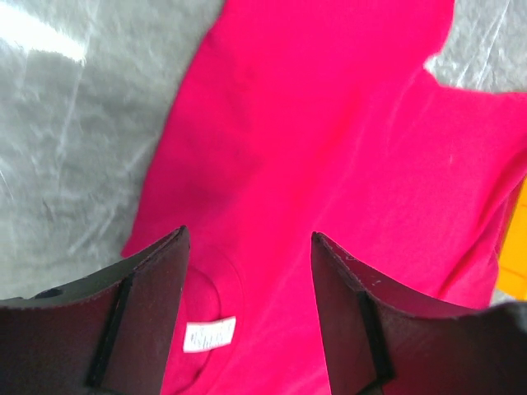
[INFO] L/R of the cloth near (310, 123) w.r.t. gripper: Right.
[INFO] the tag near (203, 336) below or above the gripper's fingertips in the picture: Below.
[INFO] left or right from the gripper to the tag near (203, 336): Left.
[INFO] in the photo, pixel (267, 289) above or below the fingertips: Below.
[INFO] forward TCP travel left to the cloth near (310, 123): 122mm.
